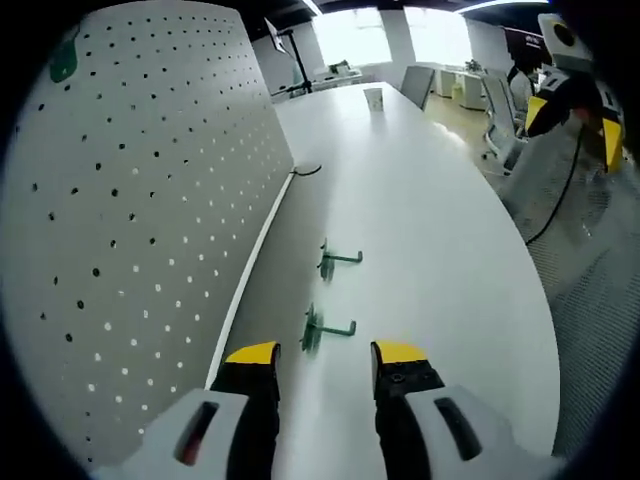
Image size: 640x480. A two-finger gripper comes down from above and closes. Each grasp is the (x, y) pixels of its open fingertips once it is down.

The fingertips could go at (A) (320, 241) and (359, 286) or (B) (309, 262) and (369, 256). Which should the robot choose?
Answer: B

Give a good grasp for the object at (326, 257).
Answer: [[303, 265], [374, 257]]

